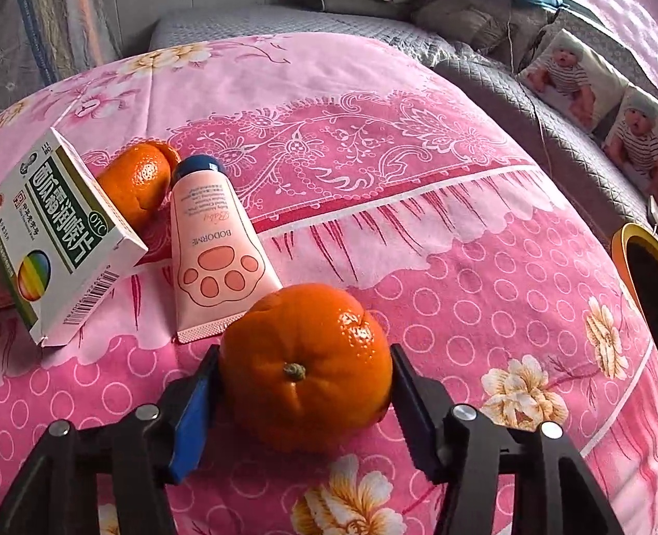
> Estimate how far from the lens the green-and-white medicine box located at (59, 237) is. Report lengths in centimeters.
Approximately 9.9 cm
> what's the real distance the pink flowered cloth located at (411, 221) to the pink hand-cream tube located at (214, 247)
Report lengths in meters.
Approximately 0.107 m
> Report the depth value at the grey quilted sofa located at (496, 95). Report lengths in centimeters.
Approximately 77.2 cm
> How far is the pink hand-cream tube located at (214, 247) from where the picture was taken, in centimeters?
Approximately 13.7 cm
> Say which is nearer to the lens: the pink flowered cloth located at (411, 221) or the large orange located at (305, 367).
The large orange
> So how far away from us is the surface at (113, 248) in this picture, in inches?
Approximately 4.1 in
